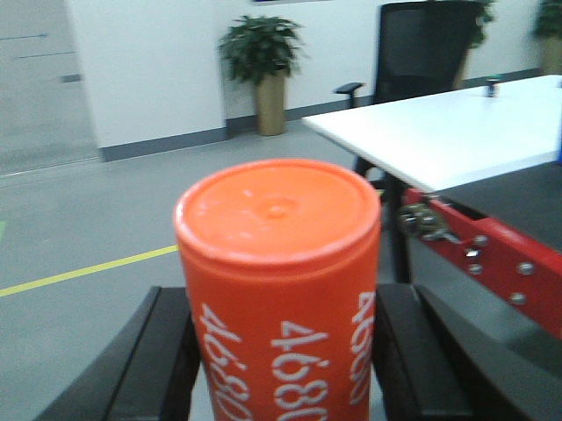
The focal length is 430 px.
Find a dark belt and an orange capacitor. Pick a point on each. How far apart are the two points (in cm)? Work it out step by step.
Dark belt: at (518, 197), depth ≈ 78.7 cm
Orange capacitor: at (279, 264), depth ≈ 7.5 cm
Gap across the image ≈ 42.8 cm
Depth gap = 78.7 - 7.5 = 71.2 cm
Total distance = √(gap across the image² + depth gap²) = √(42.8² + 71.2²) = 83.1 cm
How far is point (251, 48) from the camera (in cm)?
363.3
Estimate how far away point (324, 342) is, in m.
0.083
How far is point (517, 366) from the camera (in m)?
0.075
